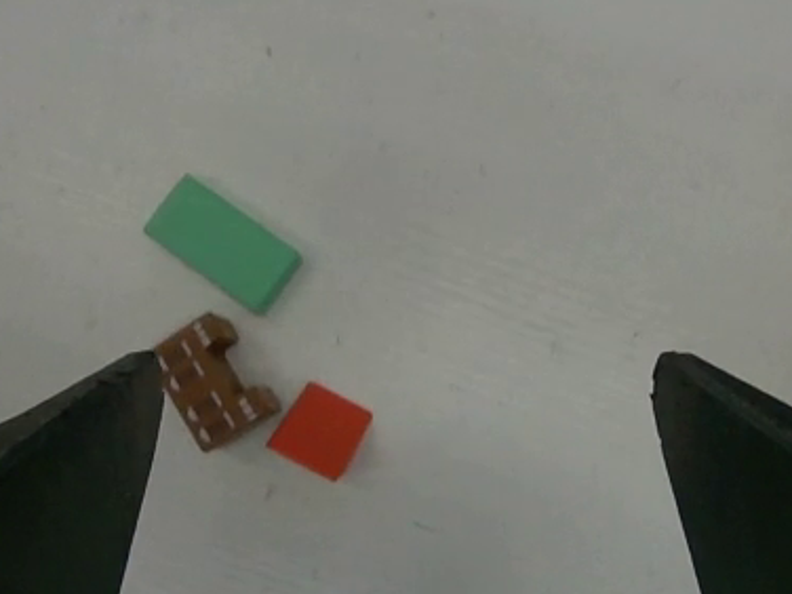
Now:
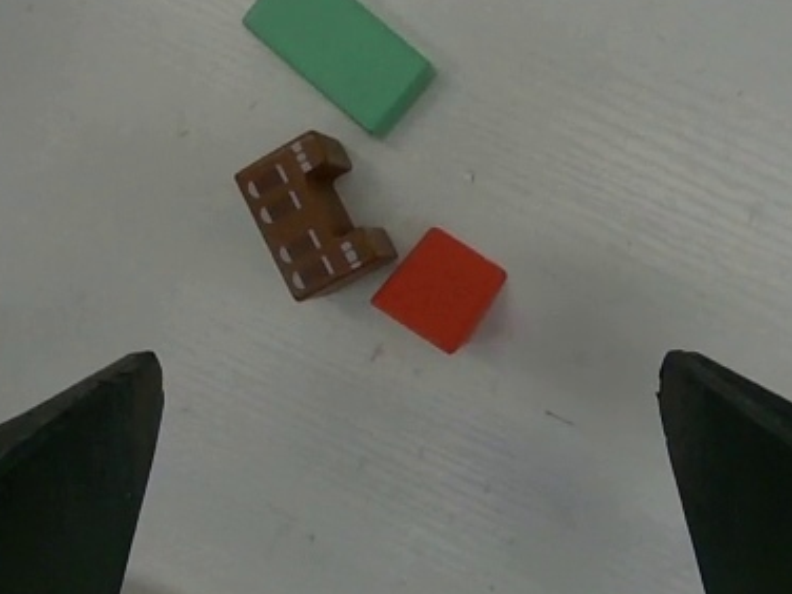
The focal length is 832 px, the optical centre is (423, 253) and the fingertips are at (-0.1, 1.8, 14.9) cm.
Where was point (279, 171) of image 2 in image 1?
[184, 347]
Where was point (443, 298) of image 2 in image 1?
[323, 437]
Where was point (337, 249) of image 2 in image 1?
[236, 405]
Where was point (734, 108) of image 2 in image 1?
[529, 271]
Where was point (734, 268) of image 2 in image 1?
[546, 391]
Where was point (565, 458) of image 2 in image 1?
[435, 561]
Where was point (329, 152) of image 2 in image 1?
[223, 329]
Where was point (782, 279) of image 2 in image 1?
[582, 395]
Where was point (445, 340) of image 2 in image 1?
[329, 471]
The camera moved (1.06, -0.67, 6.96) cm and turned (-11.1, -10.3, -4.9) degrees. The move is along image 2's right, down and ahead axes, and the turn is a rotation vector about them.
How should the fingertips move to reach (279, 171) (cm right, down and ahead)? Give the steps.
Match in image 1: (184, 347)
Lens distortion: small
Without the rotation = (184, 347) rotated by (11.1, 10.3, 4.9) degrees = (340, 171)
Parallax in x = 340 − 279 = 61 px
Pixels from centre = 340 − 423 = -83 px
Depth = (focal length × move right − pixels from centre × move ahead) / parallax = (832 × 1.06 − (-83) × 6.96) / 61 = (881.92 − (-577.68)) / 61 = 1459.6 / 61 = 23.9 cm
Right of the camera = (x − centre x) × depth / focal length = (279 − 423) × 23.9 / 832 = -4.1 cm
Down from the camera = (y − centre y) × depth / focal length = (171 − 253) × 23.9 / 832 = -2.4 cm
Offset = (right, down, depth) − fingertips = (-4.1, -2.4, 23.9) − (-0.1, 1.8, 14.9) = (-4.0, -4.2, 9.0) cm
Is that point where the fingertips would close? no
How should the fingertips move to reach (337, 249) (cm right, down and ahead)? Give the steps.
Match in image 1: (236, 405)
Lens distortion: small
Without the rotation = (236, 405) rotated by (11.1, 10.3, 4.9) degrees = (385, 231)
Parallax in x = 385 − 337 = 48 px
Pixels from centre = 385 − 423 = -38 px
Depth = (focal length × move right − pixels from centre × move ahead) / parallax = (832 × 1.06 − (-38) × 6.96) / 48 = (881.92 − (-264.48)) / 48 = 1146.4 / 48 = 23.9 cm
Right of the camera = (x − centre x) × depth / focal length = (337 − 423) × 23.9 / 832 = -2.5 cm
Down from the camera = (y − centre y) × depth / focal length = (249 − 253) × 23.9 / 832 = -0.1 cm
Offset = (right, down, depth) − fingertips = (-2.5, -0.1, 23.9) − (-0.1, 1.8, 14.9) = (-2.4, -1.9, 9.0) cm
Is that point where the fingertips would close? no
